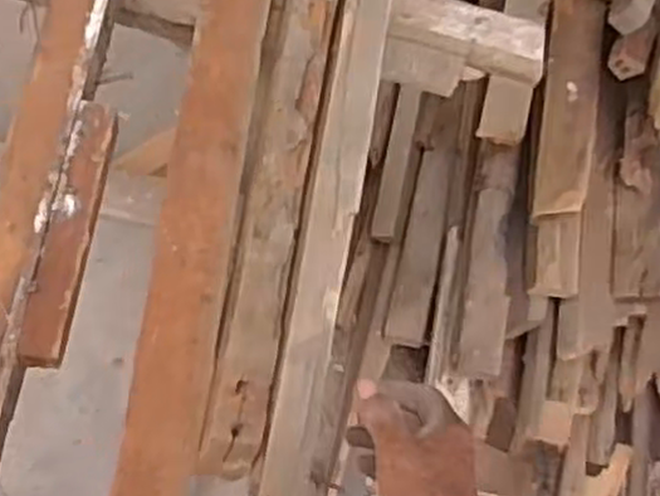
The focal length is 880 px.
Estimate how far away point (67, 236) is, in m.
0.623
